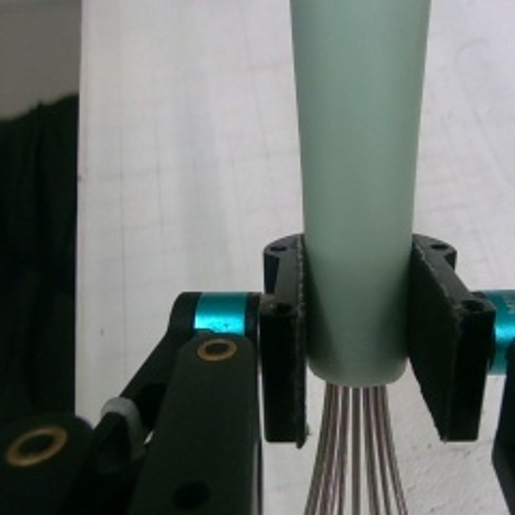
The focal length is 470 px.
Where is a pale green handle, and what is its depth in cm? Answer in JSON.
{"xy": [359, 37], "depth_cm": 7.4}
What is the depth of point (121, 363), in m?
0.249
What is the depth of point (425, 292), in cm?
8.6
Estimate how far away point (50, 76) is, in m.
1.183
